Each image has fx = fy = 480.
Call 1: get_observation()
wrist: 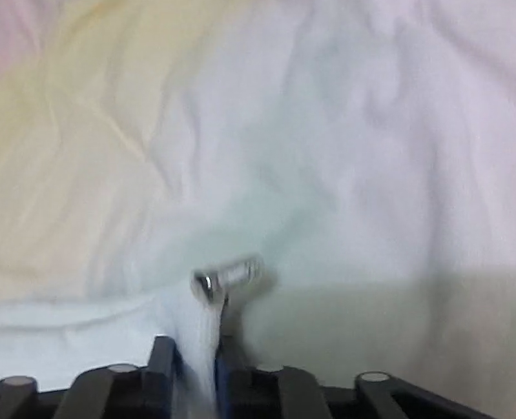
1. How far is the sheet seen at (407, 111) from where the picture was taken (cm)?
Around 19.2 centimetres
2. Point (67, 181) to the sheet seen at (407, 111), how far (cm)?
Around 18.8 centimetres
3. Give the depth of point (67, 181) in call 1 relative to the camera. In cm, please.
Around 26.5 centimetres
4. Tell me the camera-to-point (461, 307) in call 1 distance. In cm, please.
Around 14.8 centimetres
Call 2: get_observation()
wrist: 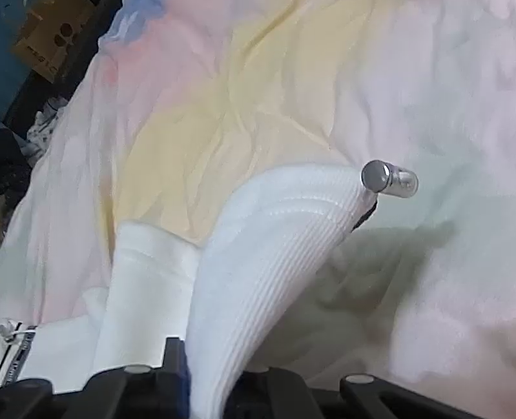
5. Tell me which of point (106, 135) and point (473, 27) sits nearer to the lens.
Point (473, 27)
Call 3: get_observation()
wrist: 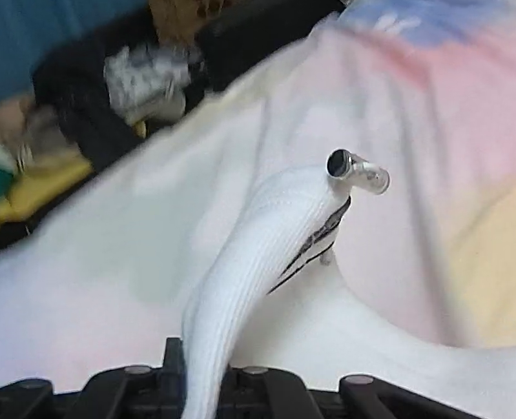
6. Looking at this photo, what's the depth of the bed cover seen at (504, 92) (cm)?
Around 37.1 centimetres
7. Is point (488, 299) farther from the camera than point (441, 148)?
Nope
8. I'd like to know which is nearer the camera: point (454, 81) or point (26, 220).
Point (454, 81)
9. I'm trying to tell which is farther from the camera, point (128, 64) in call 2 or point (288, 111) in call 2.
Point (128, 64) in call 2
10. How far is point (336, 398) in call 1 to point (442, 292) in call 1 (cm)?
Around 8.0 centimetres
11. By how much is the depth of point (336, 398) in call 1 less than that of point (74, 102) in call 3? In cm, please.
95.3 centimetres
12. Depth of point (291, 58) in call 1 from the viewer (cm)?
Around 23.7 centimetres
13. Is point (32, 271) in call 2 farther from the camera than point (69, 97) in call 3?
Nope
